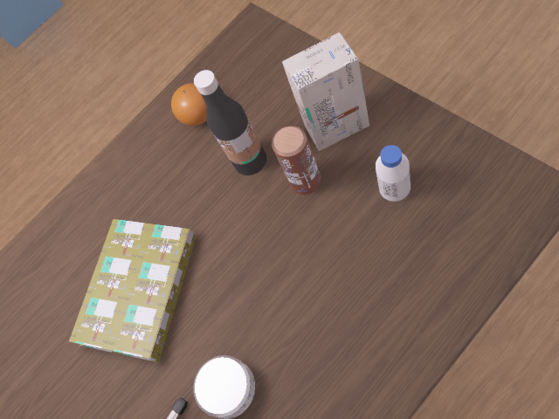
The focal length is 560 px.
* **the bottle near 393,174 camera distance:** 81.6 centimetres
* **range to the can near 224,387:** 79.1 centimetres
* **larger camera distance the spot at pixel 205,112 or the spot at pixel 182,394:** the spot at pixel 205,112
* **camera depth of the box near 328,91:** 83.5 centimetres
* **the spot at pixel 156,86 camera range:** 215.0 centimetres
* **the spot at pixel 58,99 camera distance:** 224.8 centimetres
